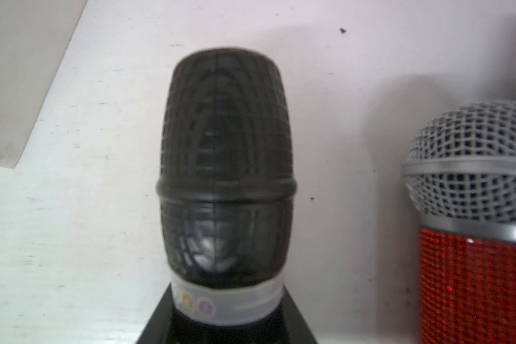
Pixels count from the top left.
Looking down the gripper's axis, the fingertips are behind the microphone at x=479, y=166 by 0.2 inches.
To be in line with the microphone at x=479, y=166, the fingertips should slide 3.2 inches to the right.
